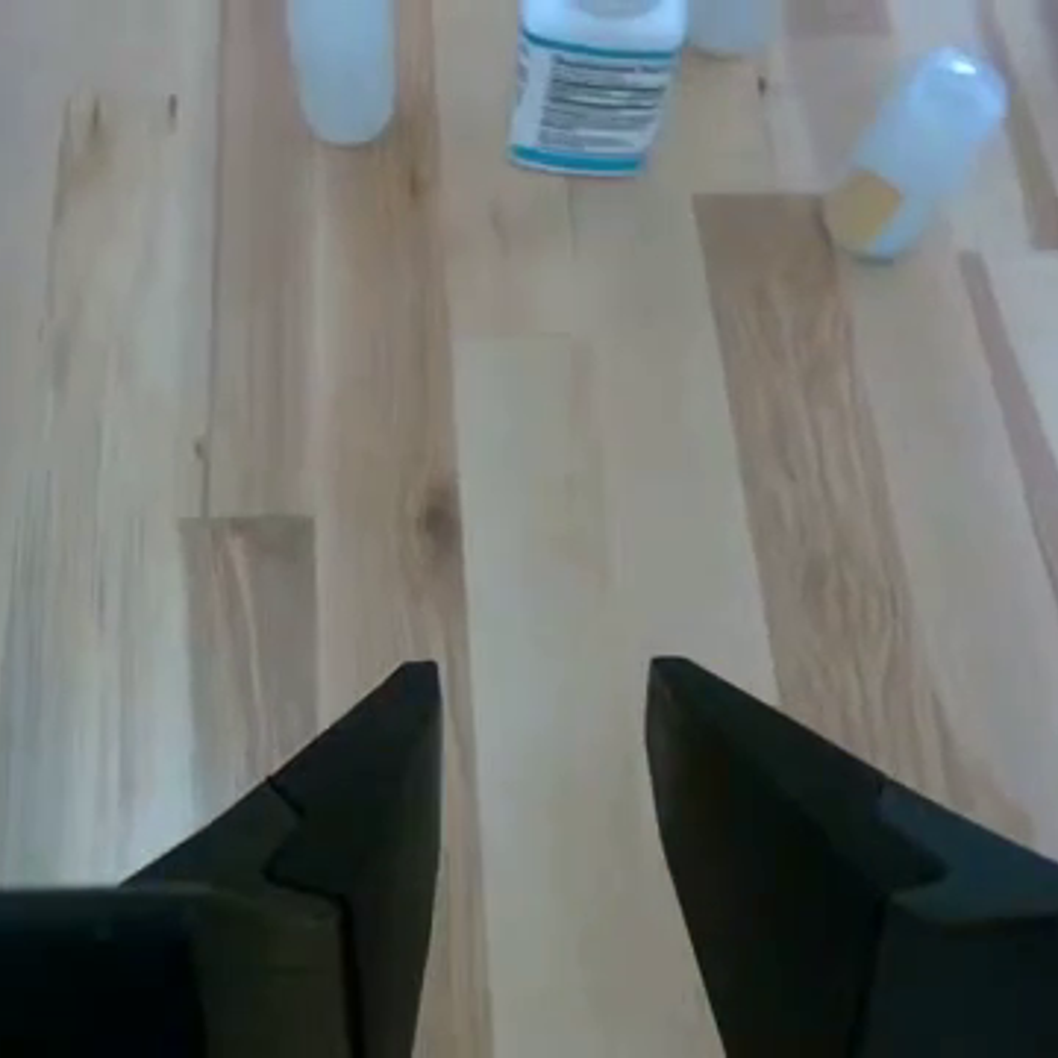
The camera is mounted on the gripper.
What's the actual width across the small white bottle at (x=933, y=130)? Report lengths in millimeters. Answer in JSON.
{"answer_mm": 32}
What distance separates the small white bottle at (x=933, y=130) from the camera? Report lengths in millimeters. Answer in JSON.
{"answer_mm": 278}
